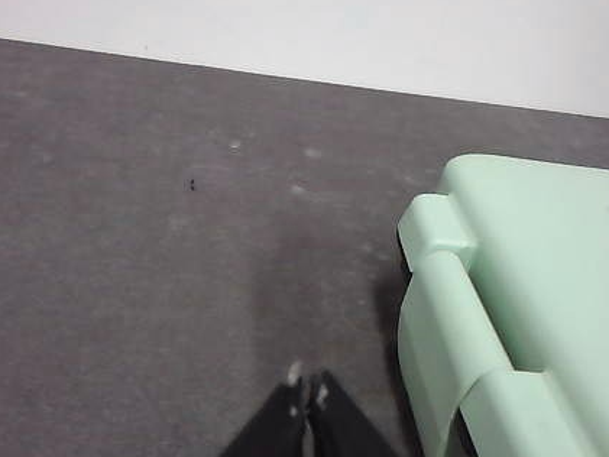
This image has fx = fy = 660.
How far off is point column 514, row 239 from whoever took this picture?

Point column 514, row 239 sits about 276 mm away.

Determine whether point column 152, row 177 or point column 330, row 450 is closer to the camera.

Point column 330, row 450 sits closer.

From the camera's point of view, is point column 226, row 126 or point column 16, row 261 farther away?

Probably point column 226, row 126.

